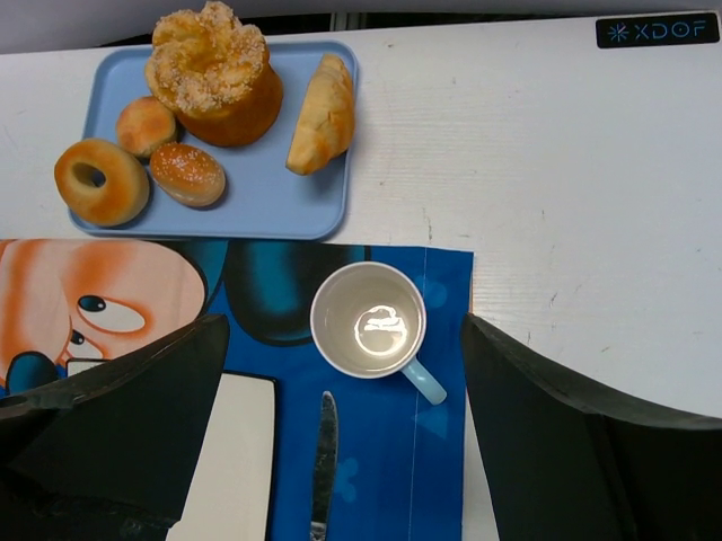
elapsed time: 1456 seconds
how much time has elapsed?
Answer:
1456 seconds have elapsed.
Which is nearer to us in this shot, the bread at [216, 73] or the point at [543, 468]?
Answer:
The point at [543, 468].
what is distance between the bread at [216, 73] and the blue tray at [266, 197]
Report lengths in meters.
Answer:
0.122 metres.
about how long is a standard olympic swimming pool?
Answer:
an olympic swimming pool is 50 metres long.
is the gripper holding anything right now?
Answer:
no, nothing
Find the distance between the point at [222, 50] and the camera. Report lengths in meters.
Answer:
0.411 metres.
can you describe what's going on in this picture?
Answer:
a white table is seen from above, with two dark gripper fingers coming in from the bottom corners. various breads and pastries sit on a tray at the top left, and below it there's a cartoon-print mat with a cup, a knife and a pale board on it.
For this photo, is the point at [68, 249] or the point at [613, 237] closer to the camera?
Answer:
The point at [613, 237].
